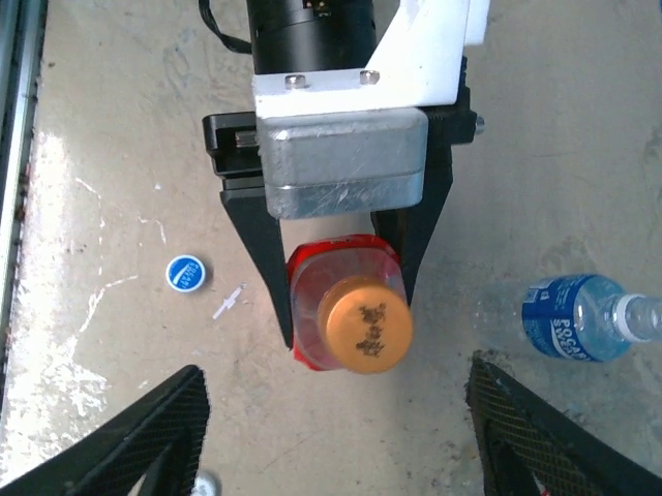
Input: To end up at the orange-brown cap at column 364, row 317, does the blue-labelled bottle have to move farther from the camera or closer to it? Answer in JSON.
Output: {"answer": "closer"}
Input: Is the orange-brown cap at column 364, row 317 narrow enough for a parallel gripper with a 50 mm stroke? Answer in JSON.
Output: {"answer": true}
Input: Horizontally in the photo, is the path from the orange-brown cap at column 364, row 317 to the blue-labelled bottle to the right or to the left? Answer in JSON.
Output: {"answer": "right"}
